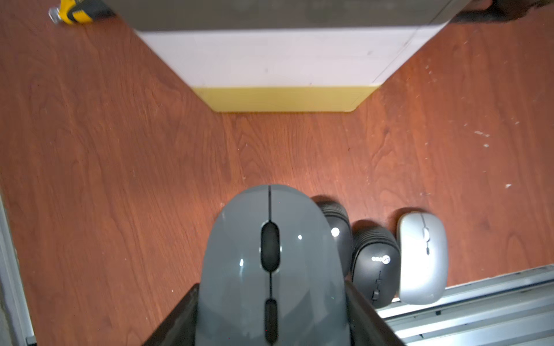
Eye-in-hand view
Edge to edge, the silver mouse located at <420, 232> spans 5.6cm.
